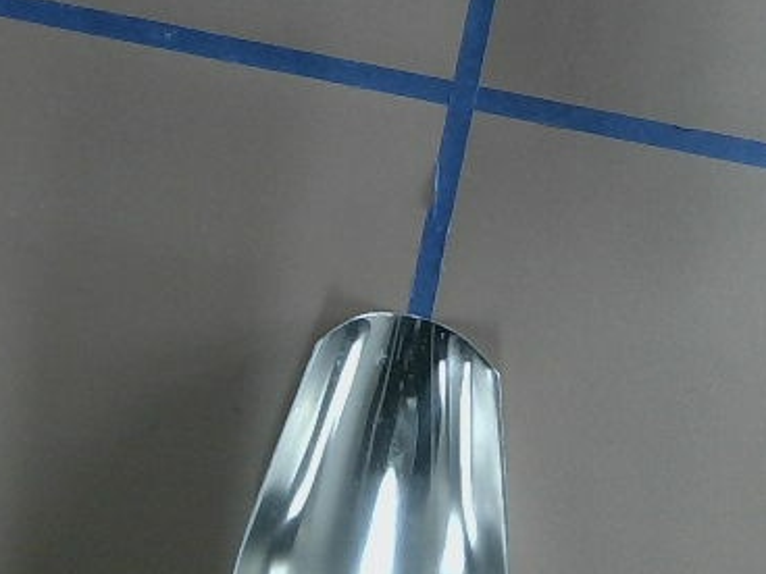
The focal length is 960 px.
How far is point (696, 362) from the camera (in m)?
0.381
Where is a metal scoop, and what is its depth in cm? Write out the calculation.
Pixel: (371, 570)
Endpoints: (259, 501), (502, 501)
Size in pixels = 502 − 259 = 243 px
True size ≈ 9.0 cm
Distance = focal length × true size / size in pixels = 960 × 9.0 / 243 = 35.6 cm
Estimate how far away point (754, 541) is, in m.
0.379
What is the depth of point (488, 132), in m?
0.380
